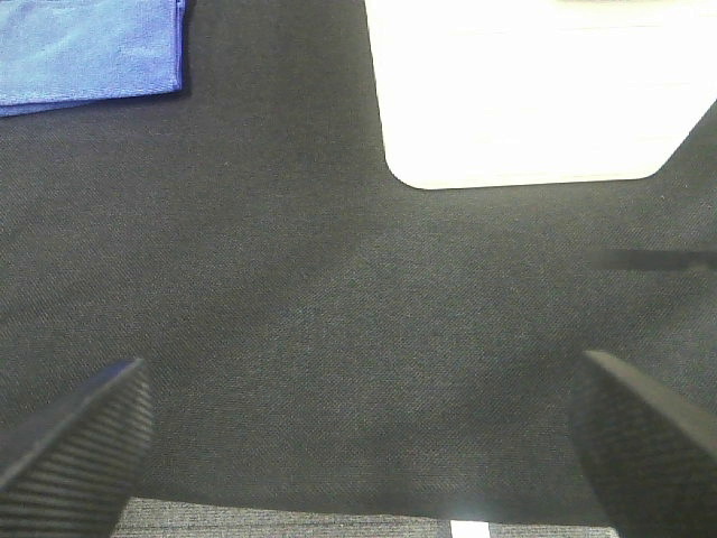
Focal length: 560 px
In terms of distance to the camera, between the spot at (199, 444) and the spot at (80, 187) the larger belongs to the spot at (80, 187).
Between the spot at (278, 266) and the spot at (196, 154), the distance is 12.8 centimetres.
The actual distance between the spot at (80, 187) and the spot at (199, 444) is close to 22.5 centimetres.
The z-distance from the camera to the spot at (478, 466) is 31.1 centimetres.
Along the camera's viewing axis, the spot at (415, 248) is 39.2 centimetres out.
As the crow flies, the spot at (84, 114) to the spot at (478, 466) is 40.7 centimetres.
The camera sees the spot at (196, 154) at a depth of 44.5 centimetres.
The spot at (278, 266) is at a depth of 38.6 centimetres.
